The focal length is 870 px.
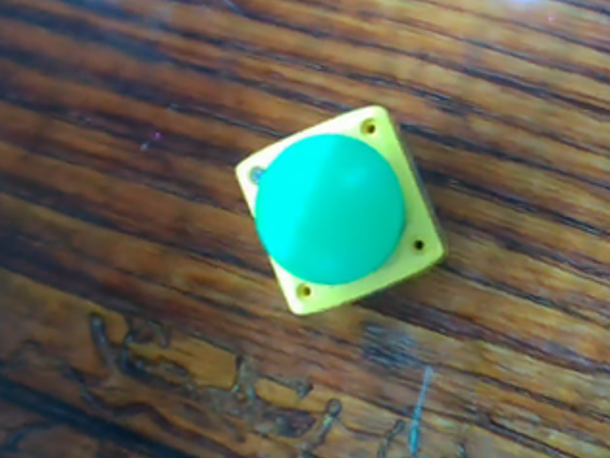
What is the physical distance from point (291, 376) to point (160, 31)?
0.19 m

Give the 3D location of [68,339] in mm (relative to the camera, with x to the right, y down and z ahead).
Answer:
(-119, 56, 463)

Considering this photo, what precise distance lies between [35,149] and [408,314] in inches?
8.23

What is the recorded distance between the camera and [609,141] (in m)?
0.41

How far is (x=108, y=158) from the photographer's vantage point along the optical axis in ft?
1.51

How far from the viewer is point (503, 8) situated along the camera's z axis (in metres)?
0.42

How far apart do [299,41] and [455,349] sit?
17.3 centimetres

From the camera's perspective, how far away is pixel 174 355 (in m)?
0.45

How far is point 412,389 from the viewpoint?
426 millimetres

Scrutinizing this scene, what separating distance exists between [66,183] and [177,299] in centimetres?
8.3

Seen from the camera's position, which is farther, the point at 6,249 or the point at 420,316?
the point at 6,249

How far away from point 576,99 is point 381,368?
16.4cm

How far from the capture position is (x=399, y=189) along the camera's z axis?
1.109 ft

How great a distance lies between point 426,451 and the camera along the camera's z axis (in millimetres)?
423

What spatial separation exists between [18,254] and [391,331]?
0.640ft

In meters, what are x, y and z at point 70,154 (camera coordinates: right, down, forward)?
(-0.118, -0.038, 0.465)

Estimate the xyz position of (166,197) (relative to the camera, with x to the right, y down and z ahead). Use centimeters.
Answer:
(-6.9, -1.6, 45.5)

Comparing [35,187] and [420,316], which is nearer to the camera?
[420,316]

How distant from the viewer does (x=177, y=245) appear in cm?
45.2

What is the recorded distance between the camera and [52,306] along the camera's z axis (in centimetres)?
46.5

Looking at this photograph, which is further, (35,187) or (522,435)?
(35,187)
